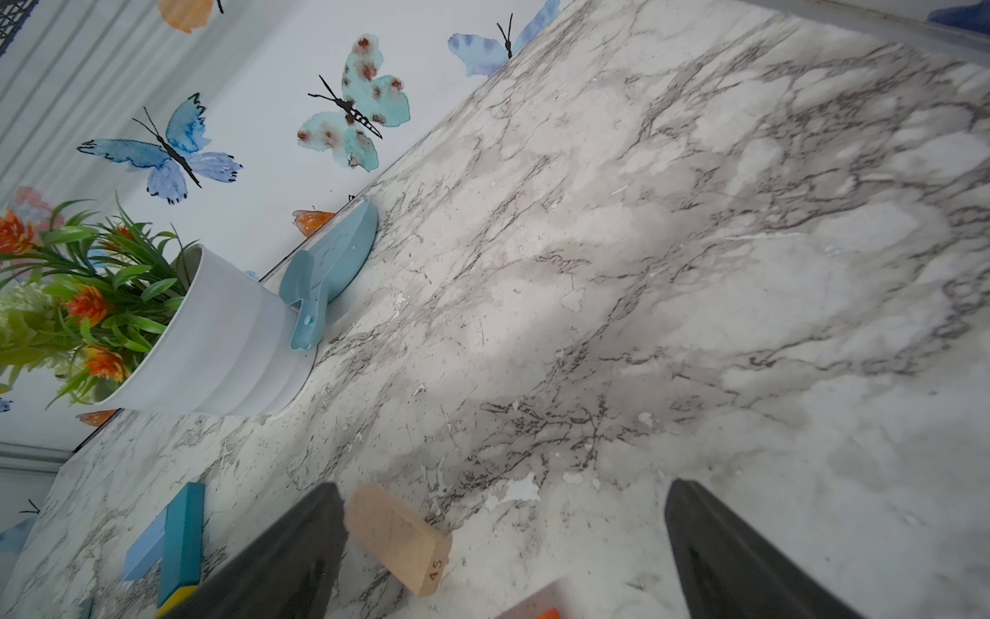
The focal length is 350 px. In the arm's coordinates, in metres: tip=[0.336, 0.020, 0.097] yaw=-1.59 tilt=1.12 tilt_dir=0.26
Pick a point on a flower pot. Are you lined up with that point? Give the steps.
Flower pot: pixel (221, 364)
Going straight down, the gripper lands at: (596, 525)
Offset right in the picture ~ -0.253 m
Offset up in the picture ~ 0.100 m
Picture right, in the arm's axes = (cos(yaw), sin(yaw)) = (cos(-1.59), sin(-1.59)) = (-0.019, -1.000)
Picture up, in the arm's axes = (-sin(yaw), cos(yaw)) = (1.000, -0.019)
Move = offset right * picture right + offset up * picture up = -0.253 * (-0.019, -1.000) + 0.100 * (1.000, -0.019) = (0.105, 0.251) m
Goal = tip + move = (0.336, 0.020) + (0.105, 0.251) = (0.441, 0.271) m
Distance to move = sqrt(0.105**2 + 0.251**2) = 0.272 m
Lined up (within 0.02 m)? 0.272 >= 0.02, so no
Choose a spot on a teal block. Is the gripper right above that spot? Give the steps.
Teal block: pixel (183, 514)
Going straight down, the gripper lands at: (596, 525)
Offset right in the picture ~ -0.375 m
Offset up in the picture ~ 0.014 m
Picture right, in the arm's axes = (cos(yaw), sin(yaw)) = (cos(-1.59), sin(-1.59)) = (-0.019, -1.000)
Picture up, in the arm's axes = (-sin(yaw), cos(yaw)) = (1.000, -0.019)
Move = offset right * picture right + offset up * picture up = -0.375 * (-0.019, -1.000) + 0.014 * (1.000, -0.019) = (0.021, 0.375) m
Goal = tip + move = (0.336, 0.020) + (0.021, 0.375) = (0.357, 0.395) m
Distance to move = sqrt(0.021**2 + 0.375**2) = 0.376 m
Lined up (within 0.02 m)? 0.376 >= 0.02, so no
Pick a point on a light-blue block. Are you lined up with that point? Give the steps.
Light-blue block: pixel (142, 557)
Going straight down, the gripper lands at: (596, 525)
Offset right in the picture ~ -0.429 m
Offset up in the picture ~ -0.017 m
Picture right, in the arm's axes = (cos(yaw), sin(yaw)) = (cos(-1.59), sin(-1.59)) = (-0.019, -1.000)
Picture up, in the arm's axes = (-sin(yaw), cos(yaw)) = (1.000, -0.019)
Move = offset right * picture right + offset up * picture up = -0.429 * (-0.019, -1.000) + (-0.017) * (1.000, -0.019) = (-0.009, 0.429) m
Goal = tip + move = (0.336, 0.020) + (-0.009, 0.429) = (0.327, 0.449) m
Distance to move = sqrt((-0.009)**2 + 0.429**2) = 0.429 m
Lined up (within 0.02 m)? 0.429 >= 0.02, so no
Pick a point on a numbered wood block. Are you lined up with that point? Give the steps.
Numbered wood block: pixel (393, 534)
Going straight down, the gripper lands at: (596, 525)
Offset right in the picture ~ -0.114 m
Offset up in the picture ~ -0.002 m
Picture right, in the arm's axes = (cos(yaw), sin(yaw)) = (cos(-1.59), sin(-1.59)) = (-0.019, -1.000)
Picture up, in the arm's axes = (-sin(yaw), cos(yaw)) = (1.000, -0.019)
Move = offset right * picture right + offset up * picture up = -0.114 * (-0.019, -1.000) + (-0.002) * (1.000, -0.019) = (0.000, 0.114) m
Goal = tip + move = (0.336, 0.020) + (0.000, 0.114) = (0.336, 0.134) m
Distance to move = sqrt(0.000**2 + 0.114**2) = 0.114 m
Lined up (within 0.02 m)? 0.114 >= 0.02, so no
